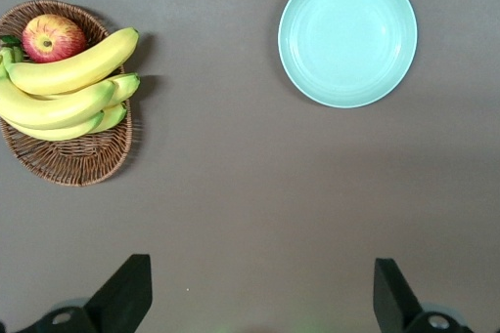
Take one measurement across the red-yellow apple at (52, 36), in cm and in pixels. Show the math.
Real span ~ 6.0 cm
Edge pixels: (46, 14), (59, 58)
Apparent span = sqrt((59 - 46)**2 + (58 - 14)**2) = 46 px
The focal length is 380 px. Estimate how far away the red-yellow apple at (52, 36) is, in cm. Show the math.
Depth = focal length * real span / apparent span = 380 * 6.0 / 46 = 49.6 cm
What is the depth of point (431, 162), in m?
0.61
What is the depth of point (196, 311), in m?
0.69
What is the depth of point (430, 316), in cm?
10.8
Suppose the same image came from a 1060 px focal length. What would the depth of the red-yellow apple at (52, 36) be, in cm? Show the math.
Depth = focal length * real span / apparent span = 1060 * 6.0 / 46 = 138.3 cm
